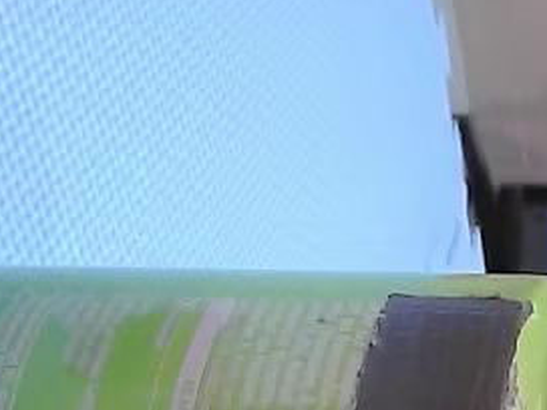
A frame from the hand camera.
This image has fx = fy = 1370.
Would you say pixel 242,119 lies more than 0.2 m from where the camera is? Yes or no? Yes.
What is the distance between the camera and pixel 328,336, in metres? 0.165
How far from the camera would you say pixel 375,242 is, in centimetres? 52.4
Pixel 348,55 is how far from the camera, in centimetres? 50.0
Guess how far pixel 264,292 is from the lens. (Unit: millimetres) 177
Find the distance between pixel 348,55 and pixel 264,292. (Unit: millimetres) 331
